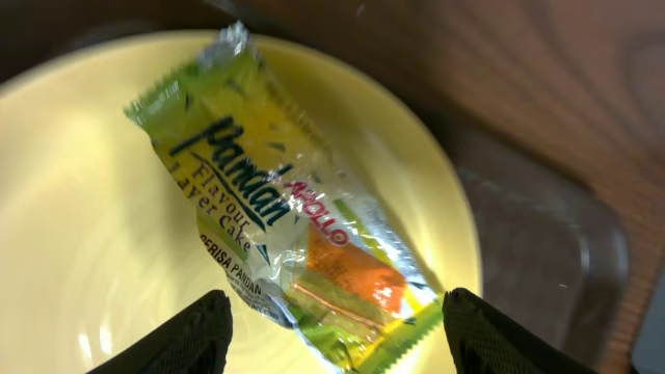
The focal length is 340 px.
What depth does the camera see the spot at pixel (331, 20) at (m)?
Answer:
0.130 metres
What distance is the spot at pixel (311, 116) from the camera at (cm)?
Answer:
12.2 centimetres
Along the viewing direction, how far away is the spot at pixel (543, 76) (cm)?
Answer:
17.0 centimetres
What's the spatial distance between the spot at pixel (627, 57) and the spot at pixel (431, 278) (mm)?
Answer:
176 millimetres
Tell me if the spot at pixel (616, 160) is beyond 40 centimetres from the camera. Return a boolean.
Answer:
false
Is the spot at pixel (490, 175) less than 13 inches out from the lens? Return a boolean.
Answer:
true
